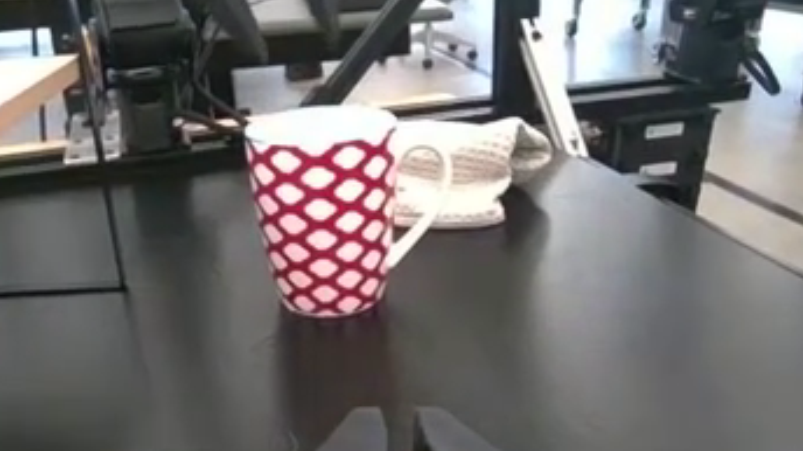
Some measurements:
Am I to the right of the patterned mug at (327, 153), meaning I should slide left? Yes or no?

yes

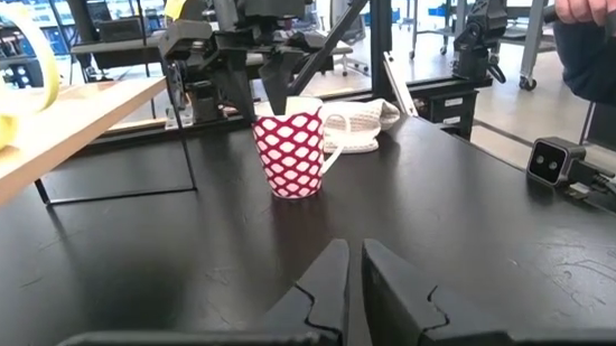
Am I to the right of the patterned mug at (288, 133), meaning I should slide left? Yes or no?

yes

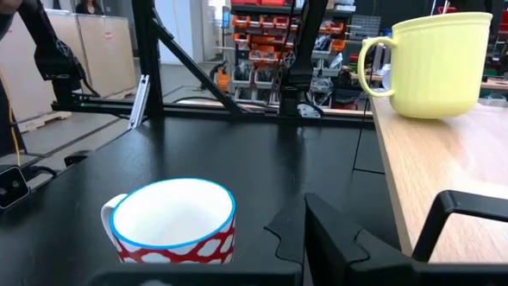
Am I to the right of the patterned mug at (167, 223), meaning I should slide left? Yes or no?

yes

